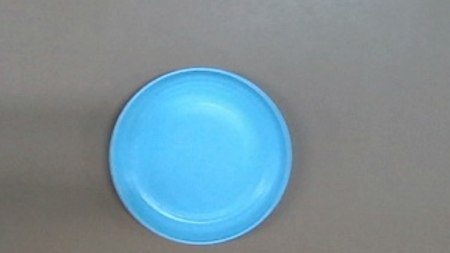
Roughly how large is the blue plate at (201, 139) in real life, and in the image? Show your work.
Physical size ~ 19.8 cm
Edges: (110, 156), (291, 156)
Apparent size = 291 - 110 = 181 px
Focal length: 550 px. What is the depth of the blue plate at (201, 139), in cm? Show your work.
Distance from the camera = focal length * physical size / apparent size = 550 * 19.8 / 181 = 60.2 cm
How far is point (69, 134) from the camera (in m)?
0.62
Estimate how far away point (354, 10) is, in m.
0.59
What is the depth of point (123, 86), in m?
0.61
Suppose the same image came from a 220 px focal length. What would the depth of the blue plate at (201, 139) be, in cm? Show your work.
Distance from the camera = focal length * physical size / apparent size = 220 * 19.8 / 181 = 24.1 cm
